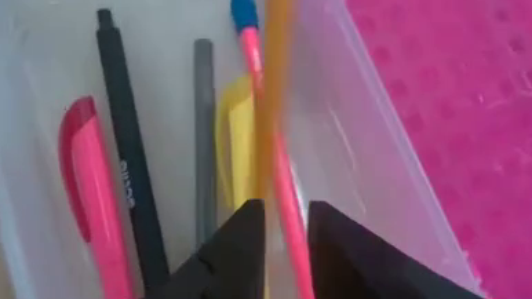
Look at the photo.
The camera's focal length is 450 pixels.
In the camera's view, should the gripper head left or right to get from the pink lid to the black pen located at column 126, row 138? Left
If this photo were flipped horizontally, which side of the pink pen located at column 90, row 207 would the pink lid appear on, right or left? Left
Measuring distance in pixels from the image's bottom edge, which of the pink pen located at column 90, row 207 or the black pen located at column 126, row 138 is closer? The pink pen
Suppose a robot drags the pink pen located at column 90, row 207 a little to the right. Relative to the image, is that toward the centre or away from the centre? Toward the centre
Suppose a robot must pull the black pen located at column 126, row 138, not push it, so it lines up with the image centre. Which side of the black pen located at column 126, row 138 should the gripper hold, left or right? Right
